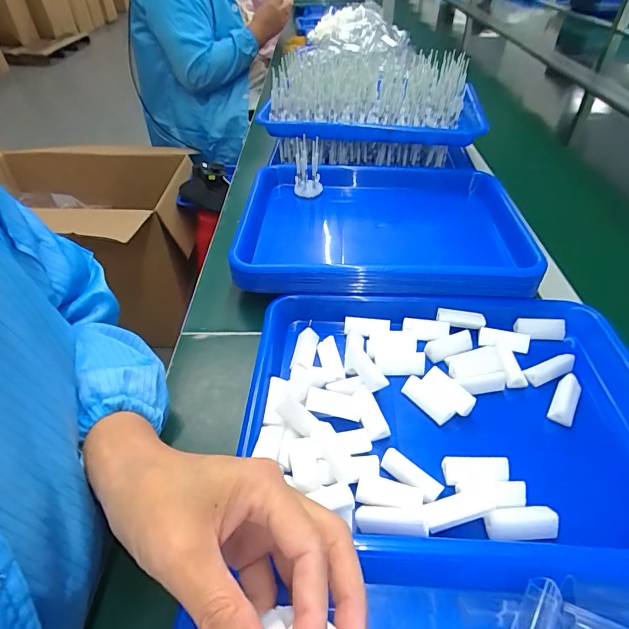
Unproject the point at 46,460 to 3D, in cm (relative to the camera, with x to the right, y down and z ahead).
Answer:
(-13.4, 7.3, 20.8)

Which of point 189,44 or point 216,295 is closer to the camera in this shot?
point 216,295

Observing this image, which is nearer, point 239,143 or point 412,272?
point 412,272

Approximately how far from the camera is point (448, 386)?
0.36 m

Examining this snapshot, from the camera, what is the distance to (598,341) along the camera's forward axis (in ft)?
1.32

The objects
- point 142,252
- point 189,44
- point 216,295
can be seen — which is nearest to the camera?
point 216,295

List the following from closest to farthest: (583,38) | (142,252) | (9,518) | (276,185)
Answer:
1. (9,518)
2. (276,185)
3. (142,252)
4. (583,38)

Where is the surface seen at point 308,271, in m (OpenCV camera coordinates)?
(-0.006, -0.044, 0.423)

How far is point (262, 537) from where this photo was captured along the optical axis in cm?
22.6

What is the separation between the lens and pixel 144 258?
1.11 meters

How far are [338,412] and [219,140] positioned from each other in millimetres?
1312

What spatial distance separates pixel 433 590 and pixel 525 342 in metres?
0.24

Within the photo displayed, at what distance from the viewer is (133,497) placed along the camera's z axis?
19.7 cm

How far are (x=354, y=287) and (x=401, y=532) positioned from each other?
0.24 metres

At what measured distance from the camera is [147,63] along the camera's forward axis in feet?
4.31

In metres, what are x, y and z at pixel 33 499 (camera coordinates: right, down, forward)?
(-0.132, 0.087, 0.196)

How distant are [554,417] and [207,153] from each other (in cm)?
137.2

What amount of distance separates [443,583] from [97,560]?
8.25 inches

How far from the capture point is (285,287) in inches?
17.08

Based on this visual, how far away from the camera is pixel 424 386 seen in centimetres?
36.6

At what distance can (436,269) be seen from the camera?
0.41m

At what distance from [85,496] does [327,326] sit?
0.27 meters

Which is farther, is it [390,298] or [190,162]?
[190,162]
